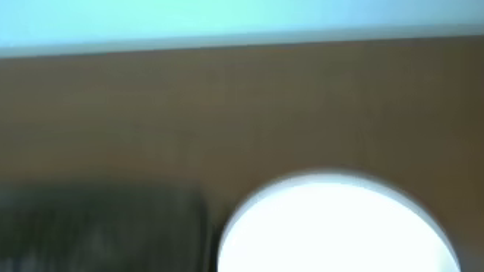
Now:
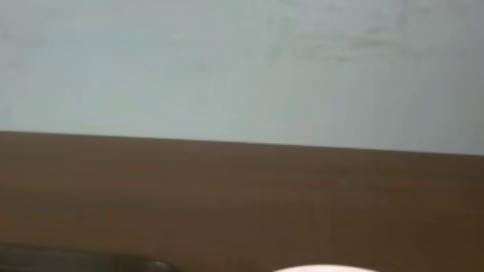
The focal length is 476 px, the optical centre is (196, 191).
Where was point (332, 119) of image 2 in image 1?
[329, 9]
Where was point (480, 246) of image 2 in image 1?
[455, 137]
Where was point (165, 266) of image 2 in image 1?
[188, 190]
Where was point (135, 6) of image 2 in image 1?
out of view
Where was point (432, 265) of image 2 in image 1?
[410, 161]
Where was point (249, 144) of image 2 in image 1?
[250, 41]
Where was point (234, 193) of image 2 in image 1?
[240, 103]
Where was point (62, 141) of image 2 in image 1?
[75, 58]
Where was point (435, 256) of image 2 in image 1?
[413, 152]
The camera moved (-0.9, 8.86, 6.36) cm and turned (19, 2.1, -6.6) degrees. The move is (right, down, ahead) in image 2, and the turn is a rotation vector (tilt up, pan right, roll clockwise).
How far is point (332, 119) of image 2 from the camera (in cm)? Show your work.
Same point in image 1: (329, 9)
Lens distortion: small
Without the rotation = (329, 9) rotated by (-19, -2.1, 6.6) degrees = (313, 190)
Disparity in y = 190 - 119 = 71 px
Pixels from centre = 190 - 191 = -1 px
Depth = (focal length * move down - pixels from centre * move ahead) / disparity = (476 * 8.86 - (-1) * 6.36) / 71 = (4217.36 - (-6.36)) / 71 = 4223.72 / 71 = 59.5 cm
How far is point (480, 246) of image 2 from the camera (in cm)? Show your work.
Same point in image 1: (455, 137)
Lens distortion: small
Without the rotation = (455, 137) rotated by (-19, -2.1, 6.6) degrees = (435, 326)
Disparity in y = 326 - 246 = 80 px
Pixels from centre = 326 - 191 = 135 px
Depth = (focal length * move down - pixels from centre * move ahead) / disparity = (476 * 8.86 - 135 * 6.36) / 80 = (4217.36 - 858.6) / 80 = 3358.76 / 80 = 42.0 cm
